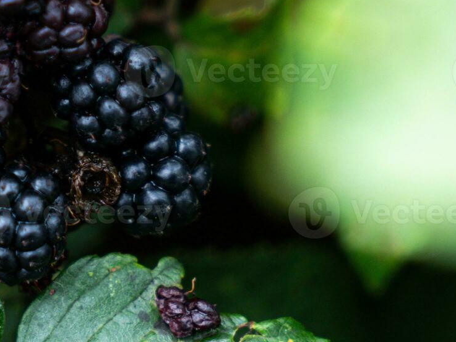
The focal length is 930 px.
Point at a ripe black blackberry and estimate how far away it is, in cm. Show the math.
Location: (116, 94)
Edges: (56, 114), (176, 74)
Apparent size = √((176 − 56)² + (114 − 74)²) = 126 px
True size ≈ 1.8 cm
Depth = focal length × true size / apparent size = 930 × 1.8 / 126 = 13.3 cm
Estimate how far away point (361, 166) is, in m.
0.153
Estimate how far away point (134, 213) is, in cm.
13.6
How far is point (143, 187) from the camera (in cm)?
13.5
